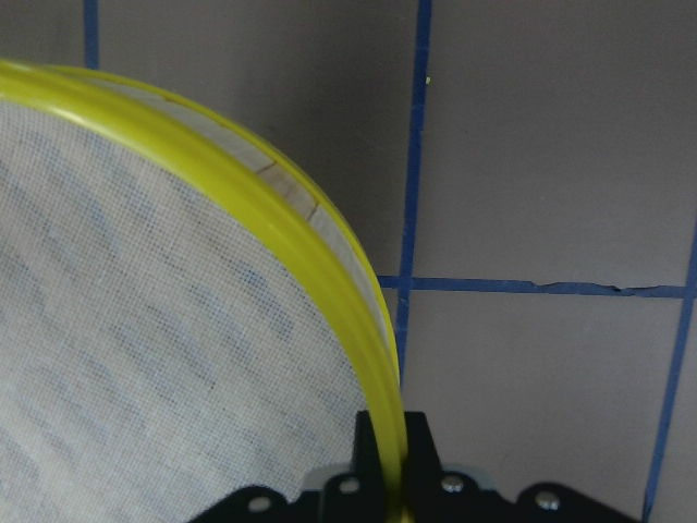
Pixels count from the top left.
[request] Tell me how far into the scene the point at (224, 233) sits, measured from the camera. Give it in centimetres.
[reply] About 15.1 centimetres.
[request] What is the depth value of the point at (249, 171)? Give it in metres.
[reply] Approximately 0.118 metres.
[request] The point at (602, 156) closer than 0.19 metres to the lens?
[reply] No
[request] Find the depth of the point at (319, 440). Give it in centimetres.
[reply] That's 16.8 centimetres.
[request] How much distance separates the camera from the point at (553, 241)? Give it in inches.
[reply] That's 15.6 inches.
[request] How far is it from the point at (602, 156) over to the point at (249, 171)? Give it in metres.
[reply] ~0.349 metres
